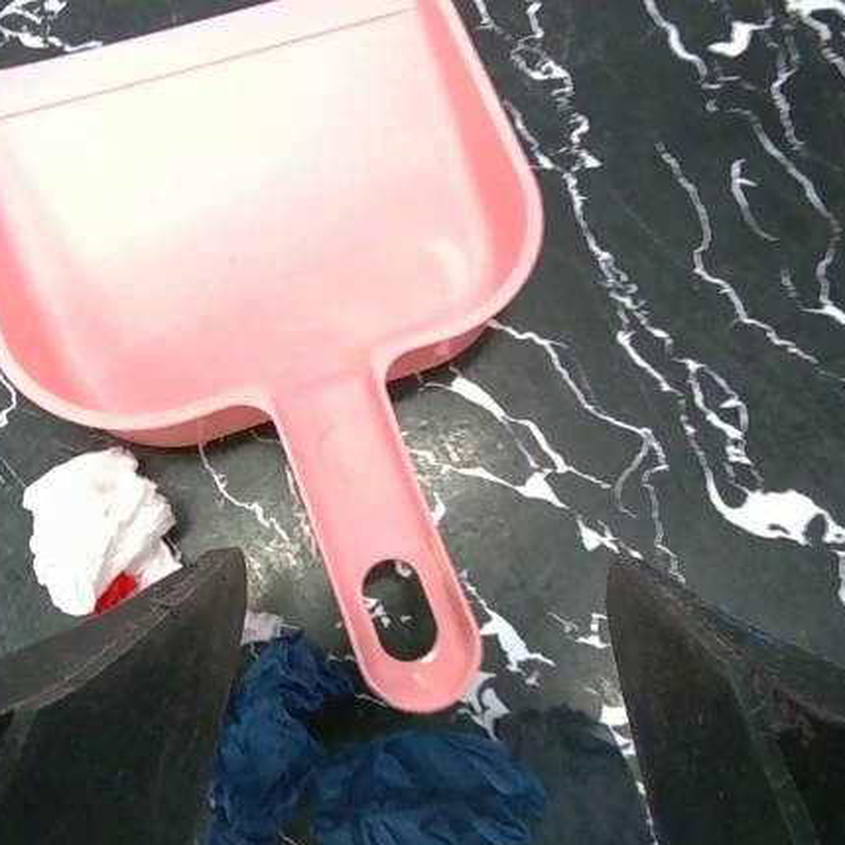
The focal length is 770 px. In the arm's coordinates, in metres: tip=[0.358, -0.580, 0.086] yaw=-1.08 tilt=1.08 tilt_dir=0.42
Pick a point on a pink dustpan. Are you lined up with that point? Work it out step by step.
Pink dustpan: at (245, 217)
Going straight down, the gripper lands at: (412, 580)
Error right in the image ≈ -0.046 m
Error up in the image ≈ 0.101 m
Image right, in the arm's axes = (cos(yaw), sin(yaw)) = (cos(-1.08), sin(-1.08)) = (0.471, -0.882)
Image up, in the arm's axes = (-sin(yaw), cos(yaw)) = (0.882, 0.471)
Move = error right × image right + error up × image up = -0.046 × (0.471, -0.882) + 0.101 × (0.882, 0.471) = (0.067, 0.088) m
Target = tip + move = (0.358, -0.580) + (0.067, 0.088) = (0.425, -0.492) m
Distance to move = √(0.067² + 0.088²) = 0.111 m
Lined up (within 0.02 m)? 0.111 ≥ 0.02, so no
